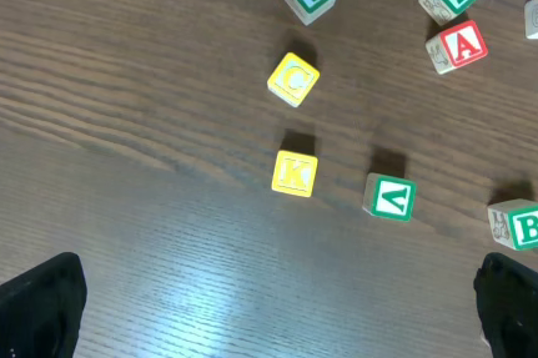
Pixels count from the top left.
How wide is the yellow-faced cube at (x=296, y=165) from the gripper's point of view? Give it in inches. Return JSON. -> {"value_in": 1.2}
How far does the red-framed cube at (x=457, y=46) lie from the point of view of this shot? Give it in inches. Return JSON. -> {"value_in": 12.0}
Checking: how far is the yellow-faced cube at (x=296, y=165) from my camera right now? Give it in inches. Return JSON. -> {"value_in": 11.9}
